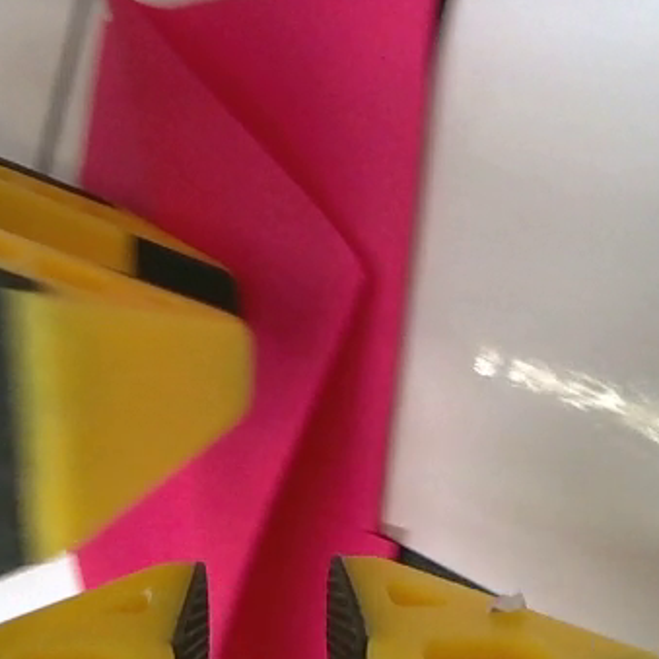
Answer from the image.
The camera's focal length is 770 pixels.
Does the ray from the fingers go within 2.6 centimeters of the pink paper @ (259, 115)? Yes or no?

No.

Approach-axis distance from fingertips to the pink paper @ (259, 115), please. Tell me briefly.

Around 8.4 centimeters forward.

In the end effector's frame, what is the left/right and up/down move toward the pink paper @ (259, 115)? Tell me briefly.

Move 0.1 centimeters left and 4.1 centimeters up.

